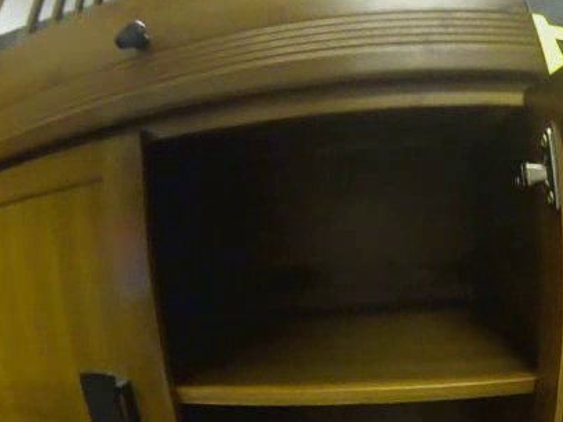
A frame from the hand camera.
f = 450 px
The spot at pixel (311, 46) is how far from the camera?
Approximately 27.1 cm.
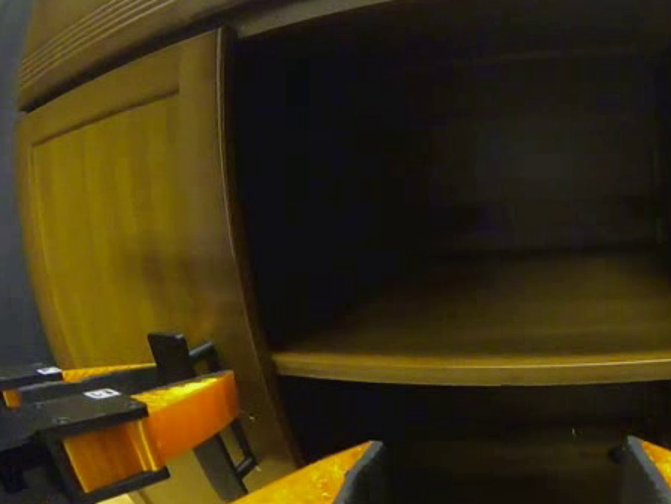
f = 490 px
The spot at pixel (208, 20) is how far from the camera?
Approximately 24.0 cm.
